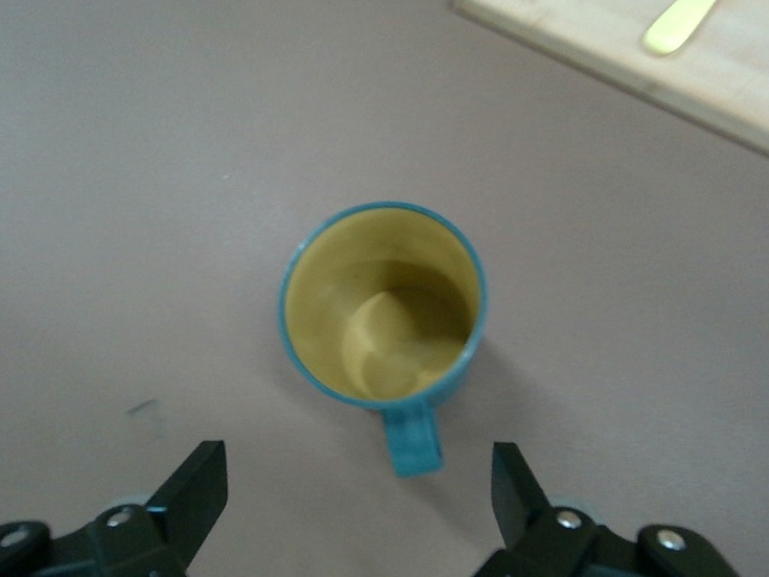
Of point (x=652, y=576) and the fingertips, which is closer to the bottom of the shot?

point (x=652, y=576)

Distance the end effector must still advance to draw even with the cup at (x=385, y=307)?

11.6cm

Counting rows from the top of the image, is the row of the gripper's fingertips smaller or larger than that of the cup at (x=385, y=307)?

larger

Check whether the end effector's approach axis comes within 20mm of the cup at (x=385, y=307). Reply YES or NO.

NO

